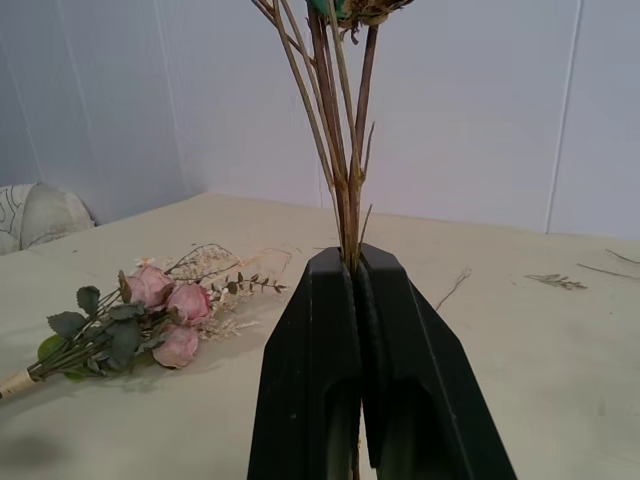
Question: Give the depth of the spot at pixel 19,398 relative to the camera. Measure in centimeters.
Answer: 32.7 cm

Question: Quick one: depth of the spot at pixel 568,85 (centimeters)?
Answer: 50.9 cm

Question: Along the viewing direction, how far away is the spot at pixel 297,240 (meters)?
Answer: 0.629 m

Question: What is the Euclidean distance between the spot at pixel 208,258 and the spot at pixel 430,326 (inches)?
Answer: 14.8 in

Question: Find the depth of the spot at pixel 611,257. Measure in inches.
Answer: 20.3 in

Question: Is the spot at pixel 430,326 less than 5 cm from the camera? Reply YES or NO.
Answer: NO

